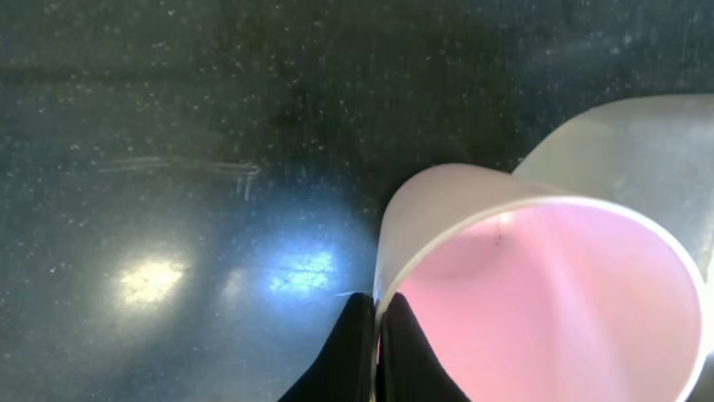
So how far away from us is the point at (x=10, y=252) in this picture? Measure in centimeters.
12.7 cm
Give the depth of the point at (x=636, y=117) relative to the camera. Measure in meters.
0.175 m
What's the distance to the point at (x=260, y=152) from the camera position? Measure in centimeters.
13.9 cm
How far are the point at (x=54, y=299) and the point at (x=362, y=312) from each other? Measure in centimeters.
11.7 cm
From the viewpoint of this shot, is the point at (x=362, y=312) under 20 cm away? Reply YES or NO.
YES
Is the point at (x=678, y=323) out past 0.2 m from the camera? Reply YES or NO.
NO
